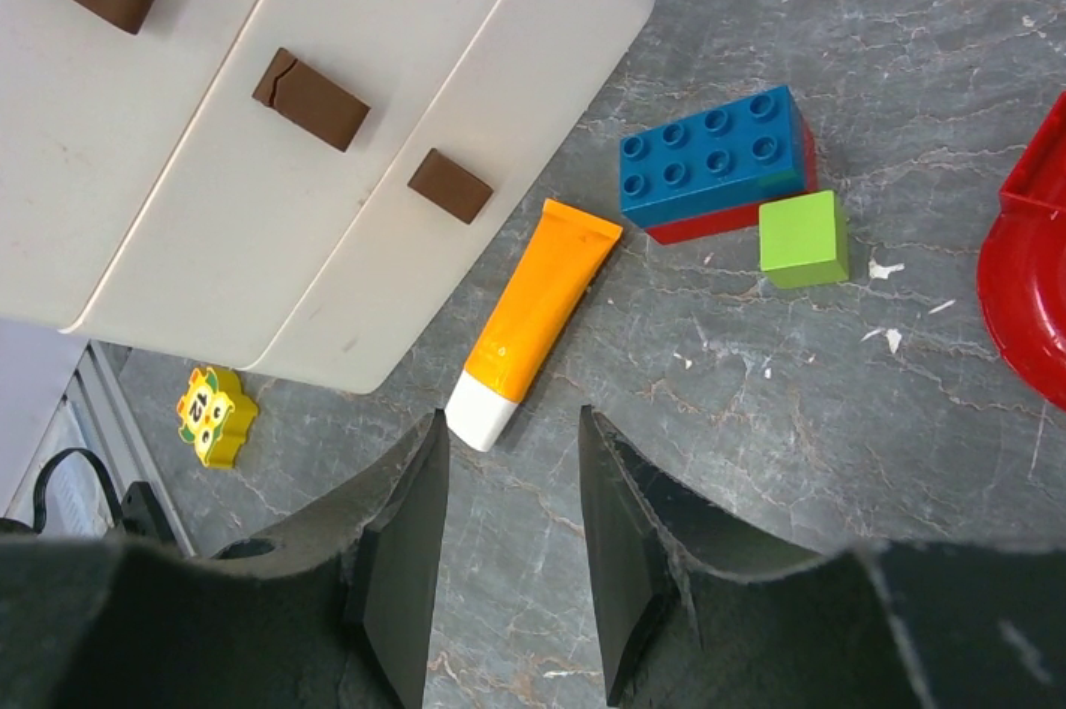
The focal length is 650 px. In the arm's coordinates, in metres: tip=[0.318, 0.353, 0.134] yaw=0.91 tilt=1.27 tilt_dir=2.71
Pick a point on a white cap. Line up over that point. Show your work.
White cap: at (481, 410)
Going straight down, the gripper lands at: (702, 475)
Error right in the image ≈ -0.094 m
Error up in the image ≈ 0.035 m
Image right, in the arm's axes = (cos(yaw), sin(yaw)) = (cos(0.91), sin(0.91)) = (0.614, 0.790)
Image up, in the arm's axes = (-sin(yaw), cos(yaw)) = (-0.790, 0.614)
Move = error right * image right + error up * image up = -0.094 * (0.614, 0.790) + 0.035 * (-0.790, 0.614) = (-0.085, -0.053) m
Target = tip + move = (0.318, 0.353) + (-0.085, -0.053) = (0.233, 0.300) m
Distance to move = sqrt((-0.085)^2 + (-0.053)^2) = 0.100 m
Lined up to begin with (within 0.02 m)? 0.100 >= 0.02, so no
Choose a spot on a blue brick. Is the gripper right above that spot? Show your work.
Blue brick: at (719, 162)
Going straight down, the gripper lands at: (702, 475)
Error right in the image ≈ 0.031 m
Error up in the image ≈ 0.102 m
Image right, in the arm's axes = (cos(yaw), sin(yaw)) = (cos(0.91), sin(0.91)) = (0.614, 0.790)
Image up, in the arm's axes = (-sin(yaw), cos(yaw)) = (-0.790, 0.614)
Move = error right * image right + error up * image up = 0.031 * (0.614, 0.790) + 0.102 * (-0.790, 0.614) = (-0.062, 0.087) m
Target = tip + move = (0.318, 0.353) + (-0.062, 0.087) = (0.256, 0.440) m
Distance to move = sqrt((-0.062)^2 + 0.087^2) = 0.107 m
Lined up (within 0.02 m)? 0.107 >= 0.02, so no
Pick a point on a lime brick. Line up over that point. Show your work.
Lime brick: at (801, 222)
Going straight down, the gripper lands at: (702, 475)
Error right in the image ≈ 0.052 m
Error up in the image ≈ 0.080 m
Image right, in the arm's axes = (cos(yaw), sin(yaw)) = (cos(0.91), sin(0.91)) = (0.614, 0.790)
Image up, in the arm's axes = (-sin(yaw), cos(yaw)) = (-0.790, 0.614)
Move = error right * image right + error up * image up = 0.052 * (0.614, 0.790) + 0.080 * (-0.790, 0.614) = (-0.031, 0.090) m
Target = tip + move = (0.318, 0.353) + (-0.031, 0.090) = (0.287, 0.443) m
Distance to move = sqrt((-0.031)^2 + 0.090^2) = 0.095 m
Lined up to begin with (within 0.02 m)? 0.095 >= 0.02, so no
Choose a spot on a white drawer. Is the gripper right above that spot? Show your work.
White drawer: at (259, 193)
Going straight down, the gripper lands at: (702, 475)
Error right in the image ≈ -0.123 m
Error up in the image ≈ 0.106 m
Image right, in the arm's axes = (cos(yaw), sin(yaw)) = (cos(0.91), sin(0.91)) = (0.614, 0.790)
Image up, in the arm's axes = (-sin(yaw), cos(yaw)) = (-0.790, 0.614)
Move = error right * image right + error up * image up = -0.123 * (0.614, 0.790) + 0.106 * (-0.790, 0.614) = (-0.159, -0.032) m
Target = tip + move = (0.318, 0.353) + (-0.159, -0.032) = (0.159, 0.321) m
Distance to move = sqrt((-0.159)^2 + (-0.032)^2) = 0.162 m
Lined up (within 0.02 m)? 0.162 >= 0.02, so no
